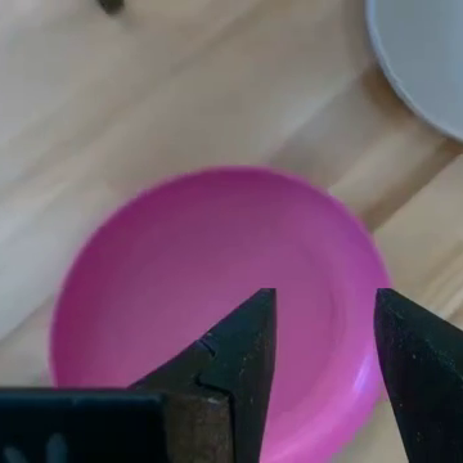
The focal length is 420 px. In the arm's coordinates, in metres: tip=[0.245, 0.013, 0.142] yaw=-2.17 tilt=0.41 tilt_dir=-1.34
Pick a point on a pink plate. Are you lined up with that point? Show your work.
Pink plate: pixel (234, 230)
Going straight down, the gripper lands at: (242, 255)
Offset right in the picture ≈ -0.006 m
Offset up in the picture ≈ 0.015 m
Picture right, in the arm's axes = (cos(yaw), sin(yaw)) = (cos(-2.17), sin(-2.17)) = (-0.564, -0.826)
Picture up, in the arm's axes = (-sin(yaw), cos(yaw)) = (0.826, -0.564)
Move = offset right * picture right + offset up * picture up = -0.006 * (-0.564, -0.826) + 0.015 * (0.826, -0.564) = (0.016, -0.004) m
New position = tip + move = (0.245, 0.013) + (0.016, -0.004) = (0.261, 0.009) m
Distance to move = sqrt(0.016^2 + (-0.004)^2) = 0.016 m
Lined up (within 0.02 m)? 0.016 < 0.02, so yes
